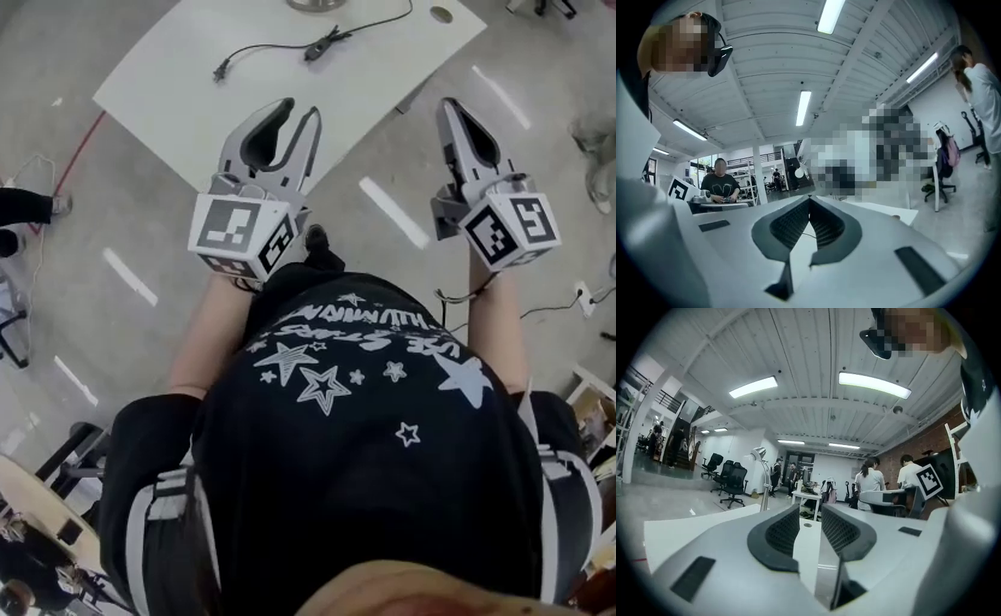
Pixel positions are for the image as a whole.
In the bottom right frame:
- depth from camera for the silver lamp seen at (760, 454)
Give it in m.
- 0.36 m
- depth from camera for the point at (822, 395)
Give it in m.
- 1.80 m
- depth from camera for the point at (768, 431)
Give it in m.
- 3.63 m
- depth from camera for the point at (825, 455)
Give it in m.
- 5.18 m
